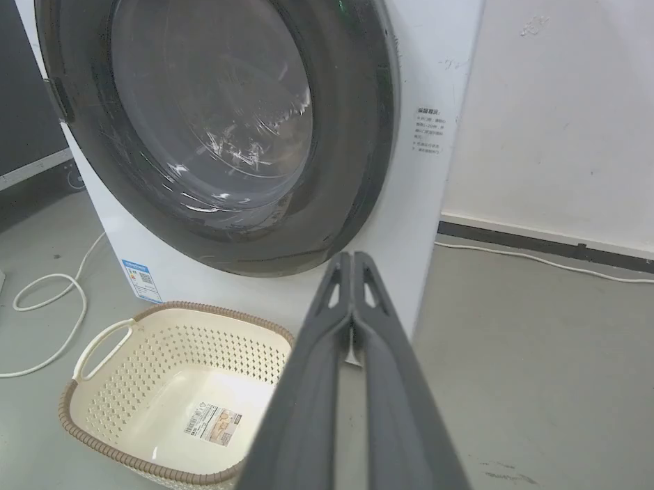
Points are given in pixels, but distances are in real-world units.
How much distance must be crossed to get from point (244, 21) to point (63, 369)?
712mm

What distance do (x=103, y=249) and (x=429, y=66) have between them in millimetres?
1011

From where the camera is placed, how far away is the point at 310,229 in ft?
1.42

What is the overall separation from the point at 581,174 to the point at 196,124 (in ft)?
2.82

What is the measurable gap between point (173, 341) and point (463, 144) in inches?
31.36

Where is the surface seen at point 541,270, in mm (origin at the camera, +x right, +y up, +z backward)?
(576, -68, -880)

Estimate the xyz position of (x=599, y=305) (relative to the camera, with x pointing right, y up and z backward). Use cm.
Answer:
(65.5, -14.7, -77.4)

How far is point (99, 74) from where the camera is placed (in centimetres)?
46.3

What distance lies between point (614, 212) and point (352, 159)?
82.8 cm

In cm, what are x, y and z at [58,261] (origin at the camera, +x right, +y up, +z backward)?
(-74.3, -4.5, -95.6)

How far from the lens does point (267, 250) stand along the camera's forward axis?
0.48 m

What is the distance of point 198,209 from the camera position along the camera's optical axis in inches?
20.45

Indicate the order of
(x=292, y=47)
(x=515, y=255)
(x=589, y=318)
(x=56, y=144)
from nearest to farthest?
1. (x=292, y=47)
2. (x=589, y=318)
3. (x=515, y=255)
4. (x=56, y=144)

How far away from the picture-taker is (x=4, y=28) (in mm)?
907

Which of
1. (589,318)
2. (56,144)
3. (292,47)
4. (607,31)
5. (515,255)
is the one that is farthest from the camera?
(56,144)

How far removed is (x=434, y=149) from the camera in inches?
14.15

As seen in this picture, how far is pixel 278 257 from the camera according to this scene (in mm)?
477

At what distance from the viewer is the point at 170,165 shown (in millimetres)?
537

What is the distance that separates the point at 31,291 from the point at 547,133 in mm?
1315

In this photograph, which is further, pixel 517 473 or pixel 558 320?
pixel 558 320

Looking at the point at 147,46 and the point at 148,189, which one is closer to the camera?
the point at 147,46

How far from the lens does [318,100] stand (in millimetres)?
351
